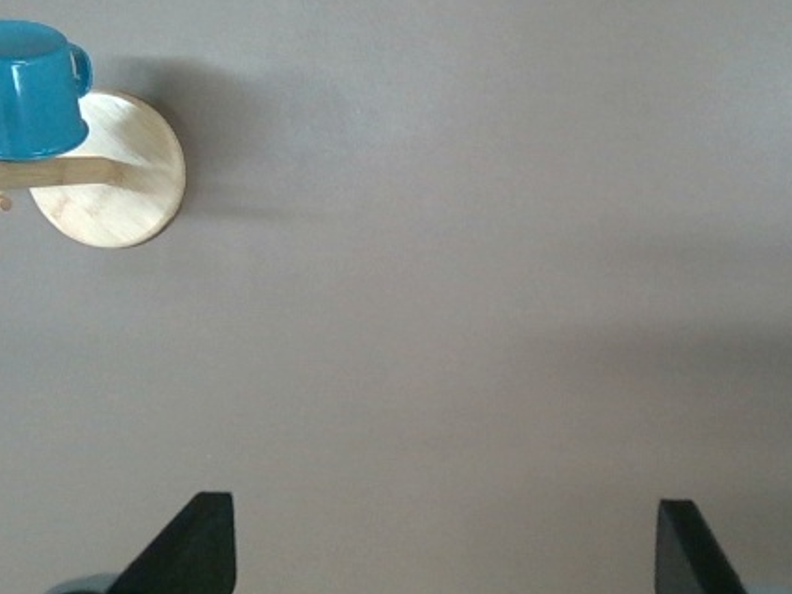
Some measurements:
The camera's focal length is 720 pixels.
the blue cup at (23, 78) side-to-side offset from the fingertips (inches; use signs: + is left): 11.1
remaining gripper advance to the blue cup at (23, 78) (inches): 11.5
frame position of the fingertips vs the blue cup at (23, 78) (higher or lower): lower
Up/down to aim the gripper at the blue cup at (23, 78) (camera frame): up
